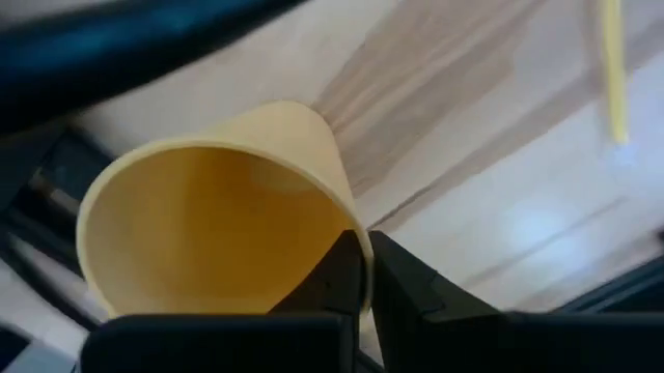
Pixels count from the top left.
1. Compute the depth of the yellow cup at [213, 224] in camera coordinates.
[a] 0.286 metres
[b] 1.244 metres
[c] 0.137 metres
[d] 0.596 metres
[c]
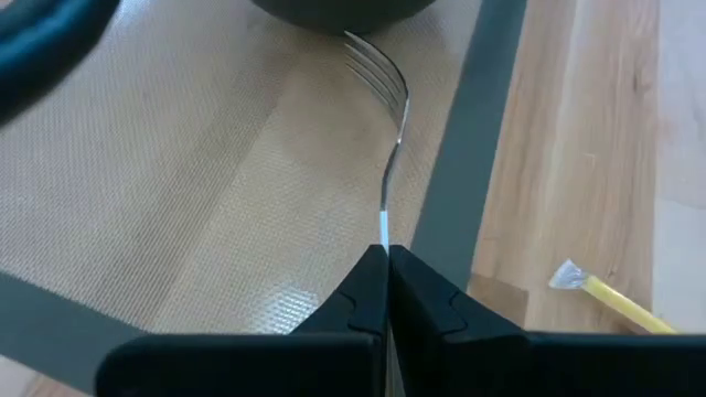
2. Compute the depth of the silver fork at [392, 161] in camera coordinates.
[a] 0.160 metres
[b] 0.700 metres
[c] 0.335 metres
[a]
